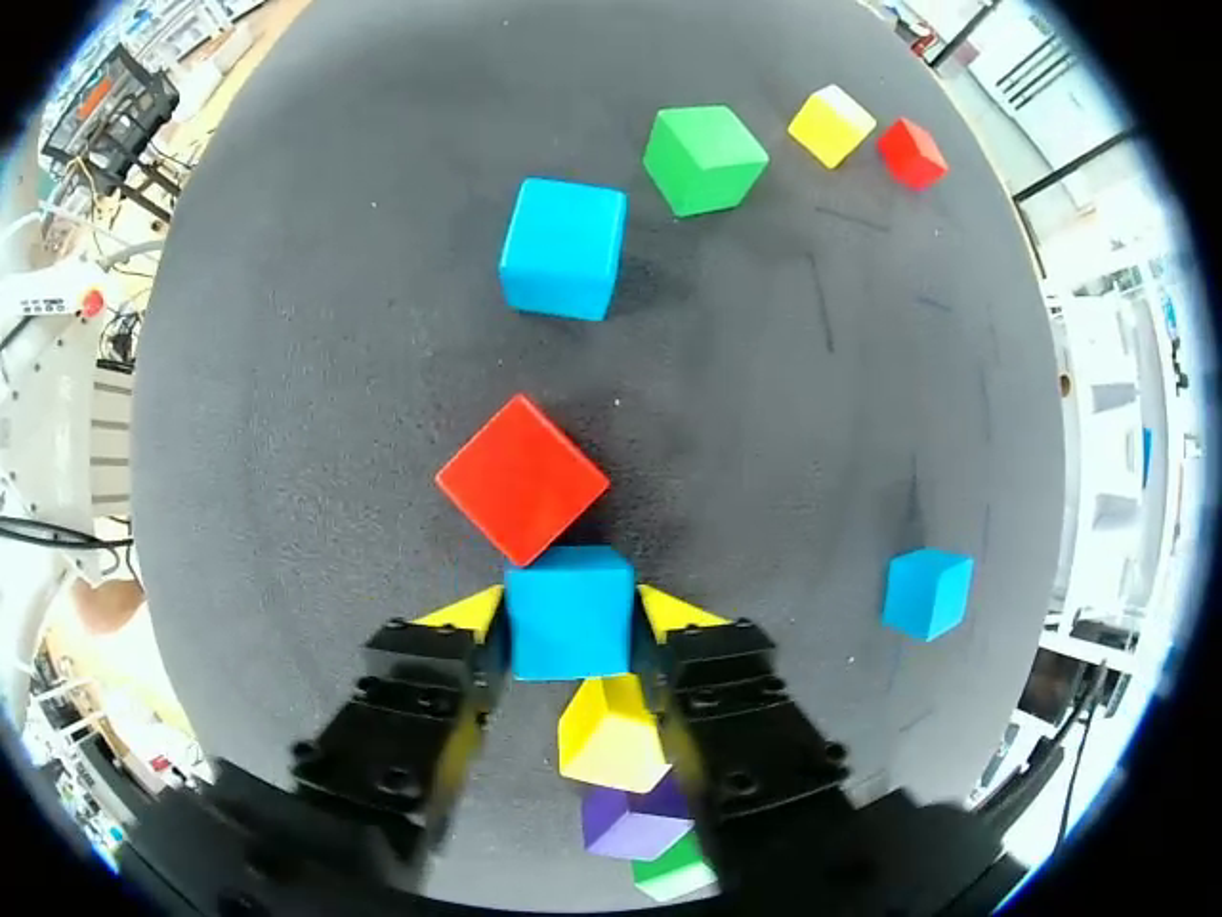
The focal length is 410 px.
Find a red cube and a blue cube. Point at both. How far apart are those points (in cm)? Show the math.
Red cube: pixel (520, 480), depth ≈ 8.9 cm
Blue cube: pixel (569, 608), depth ≈ 8.7 cm
Difference across the image ≈ 3.1 cm
Depth difference = 8.9 - 8.7 = 0.2 cm
Distance = √(difference across the image² + depth difference²) = √(3.1² + 0.2²) = 3.1 cm
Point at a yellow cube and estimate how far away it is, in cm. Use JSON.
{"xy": [611, 730], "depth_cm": 8.6}
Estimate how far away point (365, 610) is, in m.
0.114
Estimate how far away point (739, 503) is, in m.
0.122
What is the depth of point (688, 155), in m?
0.099
